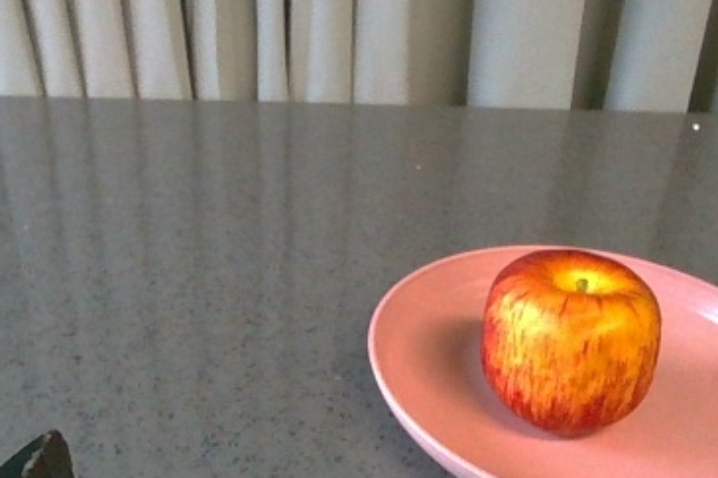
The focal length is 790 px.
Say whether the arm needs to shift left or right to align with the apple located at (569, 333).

right

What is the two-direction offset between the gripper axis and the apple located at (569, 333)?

8.4 centimeters to the right, then 9.4 centimeters down

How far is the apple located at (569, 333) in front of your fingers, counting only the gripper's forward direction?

16.3 centimeters

